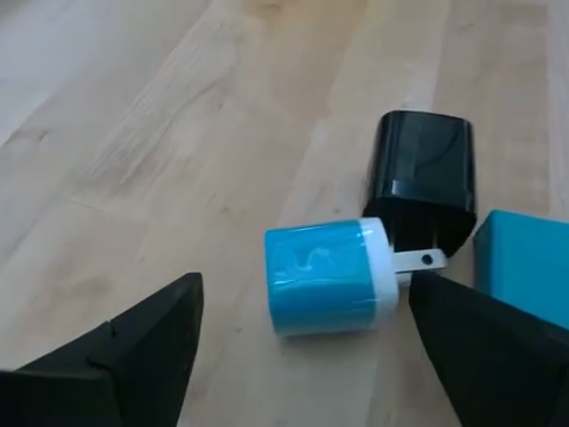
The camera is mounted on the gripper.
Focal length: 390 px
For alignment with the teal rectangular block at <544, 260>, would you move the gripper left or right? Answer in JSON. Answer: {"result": "right"}
